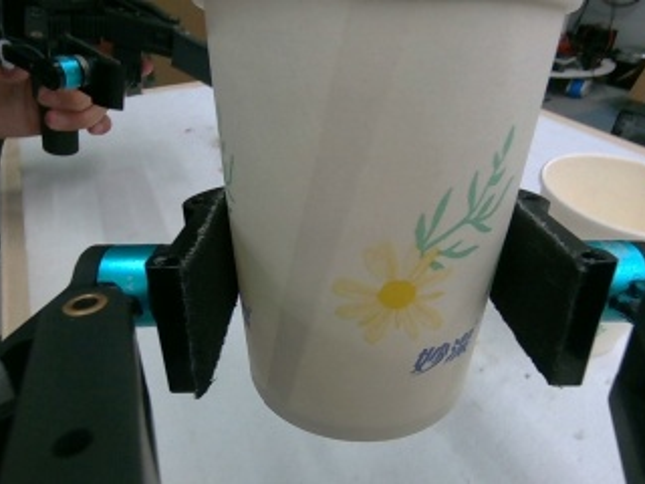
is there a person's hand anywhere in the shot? Yes, a hand is visible at the upper left.
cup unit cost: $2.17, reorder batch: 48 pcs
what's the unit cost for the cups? $2.17
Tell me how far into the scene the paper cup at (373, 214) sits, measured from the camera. 6.3 centimeters
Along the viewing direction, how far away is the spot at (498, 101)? 6.1 centimeters
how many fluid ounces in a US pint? 16 fluid ounces
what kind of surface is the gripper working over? A whitish tabletop
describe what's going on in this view A black gripper with teal-blue joints is holding a pale cup between its two jaws, above a whitish tabletop. Another cup stands off to the right, and a hand is gripping some black equipment at the upper left. The background on the right looks like a cluttered workspace.
